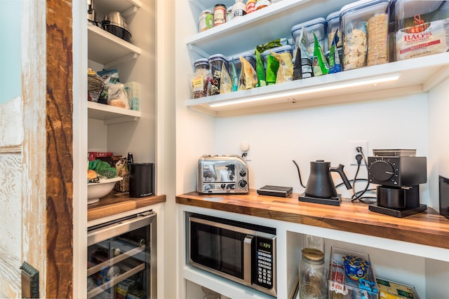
1. So how far away from us is pixel (407, 109) in this picture? Tell me briefly.
Roughly 1061 mm.
2. What is the depth value of the black electric kettle? Tell me briefly.
The depth is 1080 mm.
3. Let me check the distance from the black electric kettle @ (323, 180) to the basket on shelf @ (94, 85). Tell me briefly.
Roughly 1161 mm.
4. Does the white bowl appear closer to the camera than the black coffee grinder in this picture?
no
5. camera to the basket on shelf @ (94, 85) distance pls
Tell me briefly.
1134 mm.
6. the depth at pixel (135, 213)? Tell me briefly.
Its depth is about 1129 mm.
7. what is distance of pixel (339, 233) to the camera
Tell me briefly.
Approximately 863 mm.
